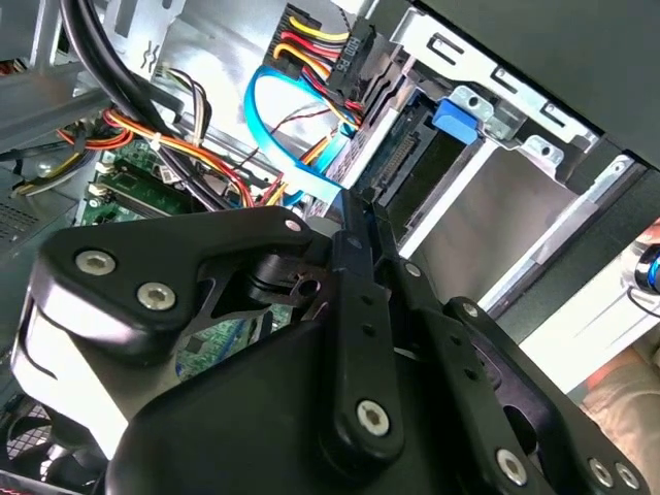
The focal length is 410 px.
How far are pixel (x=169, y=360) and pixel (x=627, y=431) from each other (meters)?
0.611m
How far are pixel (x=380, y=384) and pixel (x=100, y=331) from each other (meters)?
0.048m
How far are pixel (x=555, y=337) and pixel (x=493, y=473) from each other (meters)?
0.409m
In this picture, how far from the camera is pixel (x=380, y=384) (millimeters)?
71mm
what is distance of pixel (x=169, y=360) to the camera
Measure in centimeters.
7.4cm
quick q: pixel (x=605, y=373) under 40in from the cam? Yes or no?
Yes
